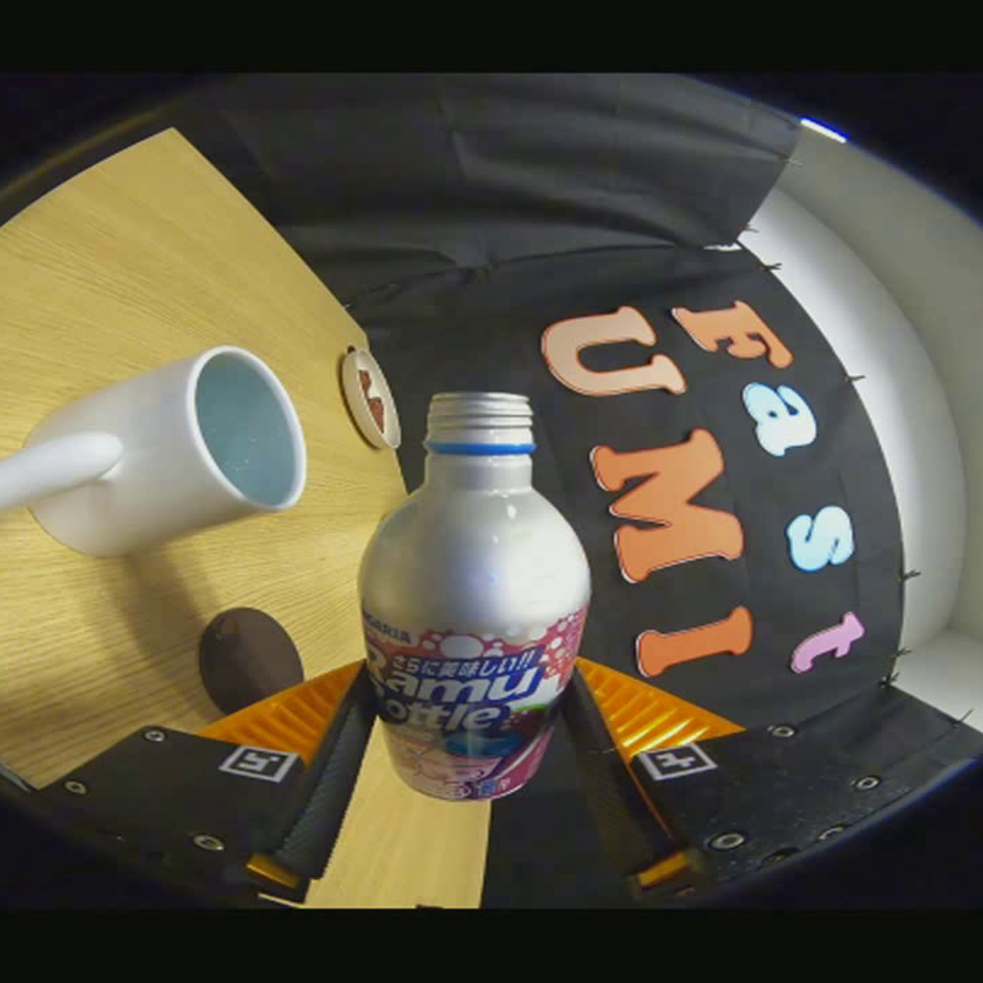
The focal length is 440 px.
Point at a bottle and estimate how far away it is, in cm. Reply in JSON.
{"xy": [474, 601], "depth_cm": 10.0}
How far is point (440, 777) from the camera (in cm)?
12.1
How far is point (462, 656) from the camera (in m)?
0.103
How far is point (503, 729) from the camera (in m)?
0.113
